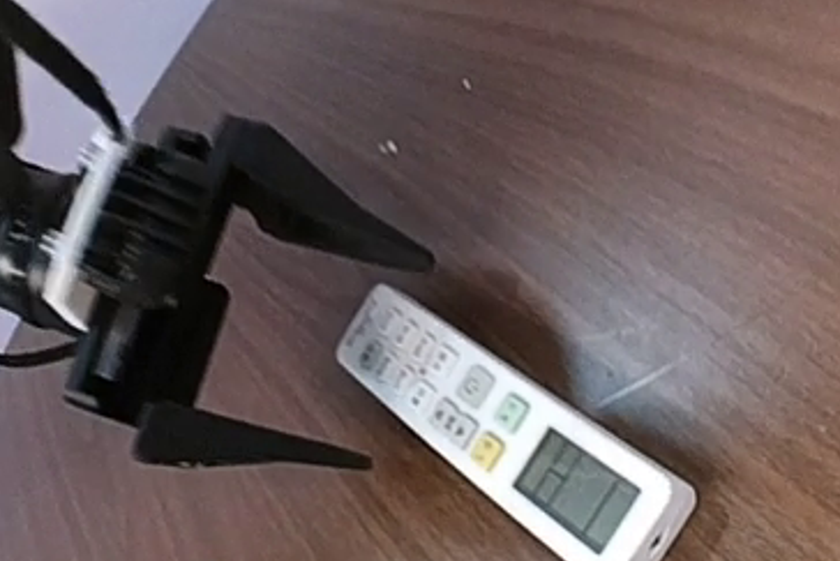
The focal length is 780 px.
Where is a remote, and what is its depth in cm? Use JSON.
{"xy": [601, 502], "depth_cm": 20.1}
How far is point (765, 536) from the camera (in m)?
0.185
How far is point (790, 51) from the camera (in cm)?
24.4
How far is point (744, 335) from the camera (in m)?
0.215
